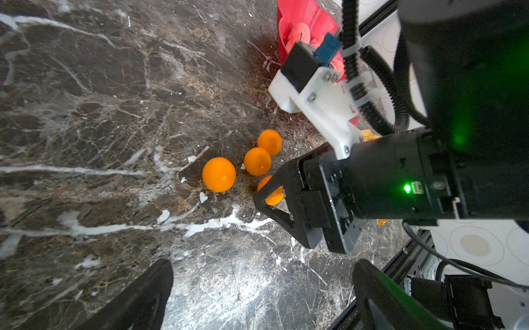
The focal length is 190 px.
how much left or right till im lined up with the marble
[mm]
Left: 121 millimeters.

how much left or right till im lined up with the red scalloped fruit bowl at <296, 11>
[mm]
Right: 66 millimeters.

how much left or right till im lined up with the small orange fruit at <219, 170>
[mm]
Left: 41 millimeters.

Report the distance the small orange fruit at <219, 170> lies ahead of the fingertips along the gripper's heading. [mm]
95 millimeters.

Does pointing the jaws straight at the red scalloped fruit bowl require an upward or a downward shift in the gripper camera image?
Up.

